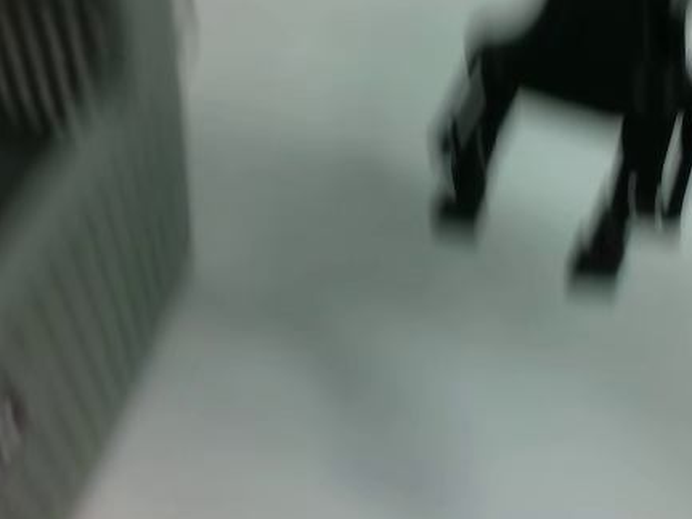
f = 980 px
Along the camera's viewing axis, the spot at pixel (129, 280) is 0.34 m out.
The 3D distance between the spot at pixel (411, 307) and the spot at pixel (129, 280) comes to 0.13 m.
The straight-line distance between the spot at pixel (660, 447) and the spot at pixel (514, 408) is 0.06 m.
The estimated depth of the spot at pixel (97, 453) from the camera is 0.35 m.
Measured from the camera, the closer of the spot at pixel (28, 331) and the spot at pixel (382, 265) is the spot at pixel (28, 331).
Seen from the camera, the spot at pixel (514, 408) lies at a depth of 0.39 m.
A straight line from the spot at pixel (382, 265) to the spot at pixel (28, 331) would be 0.19 m long.
